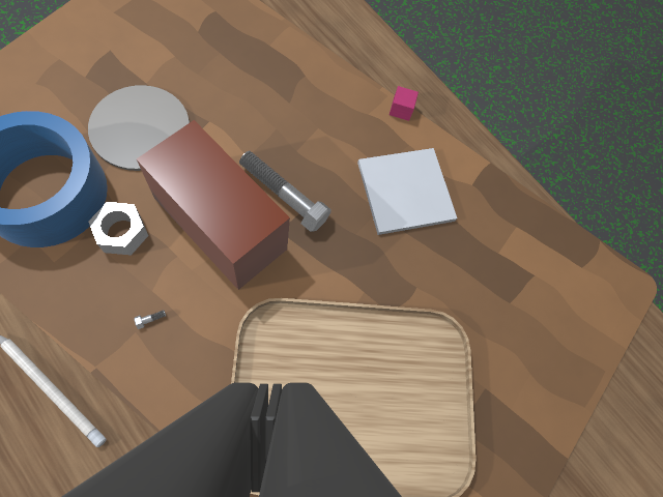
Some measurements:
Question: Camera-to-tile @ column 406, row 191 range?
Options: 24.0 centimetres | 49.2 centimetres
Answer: 49.2 centimetres

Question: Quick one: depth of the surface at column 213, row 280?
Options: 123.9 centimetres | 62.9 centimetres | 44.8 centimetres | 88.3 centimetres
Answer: 44.8 centimetres

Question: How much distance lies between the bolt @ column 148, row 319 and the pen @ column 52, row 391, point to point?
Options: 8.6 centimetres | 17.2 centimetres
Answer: 8.6 centimetres

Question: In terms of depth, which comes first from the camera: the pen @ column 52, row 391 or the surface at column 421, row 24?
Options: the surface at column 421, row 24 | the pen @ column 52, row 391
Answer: the pen @ column 52, row 391

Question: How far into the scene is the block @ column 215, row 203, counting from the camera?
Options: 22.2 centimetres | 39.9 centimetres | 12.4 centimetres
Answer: 39.9 centimetres

